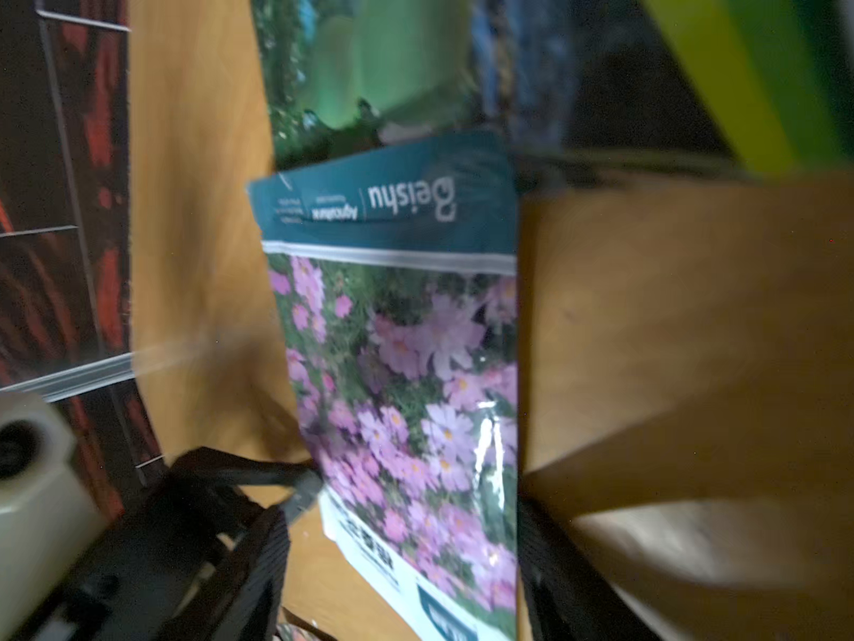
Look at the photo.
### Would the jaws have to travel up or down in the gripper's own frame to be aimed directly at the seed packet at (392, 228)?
Up

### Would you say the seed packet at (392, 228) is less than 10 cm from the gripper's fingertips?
Yes

